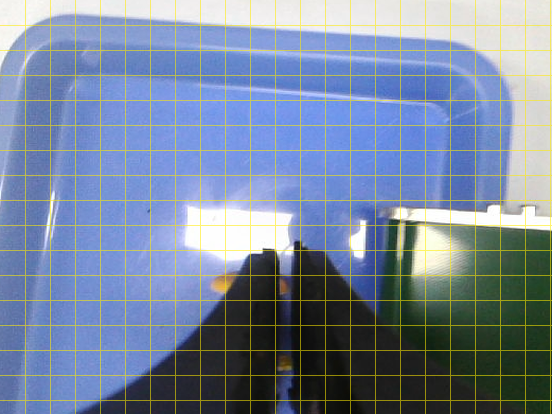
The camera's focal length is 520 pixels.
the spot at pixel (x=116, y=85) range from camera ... 28.3 cm.
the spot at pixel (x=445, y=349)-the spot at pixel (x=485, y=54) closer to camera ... The spot at pixel (x=445, y=349).
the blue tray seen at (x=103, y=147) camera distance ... 28.5 cm.
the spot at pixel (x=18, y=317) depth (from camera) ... 27.9 cm.
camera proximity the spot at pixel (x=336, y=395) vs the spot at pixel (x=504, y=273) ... The spot at pixel (x=336, y=395).
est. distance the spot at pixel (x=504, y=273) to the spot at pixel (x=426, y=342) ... 4.1 cm.
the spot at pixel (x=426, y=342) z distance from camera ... 20.9 cm.
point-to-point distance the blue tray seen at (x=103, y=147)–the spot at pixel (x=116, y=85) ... 3.5 cm.
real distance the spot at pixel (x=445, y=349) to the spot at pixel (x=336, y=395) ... 15.0 cm.
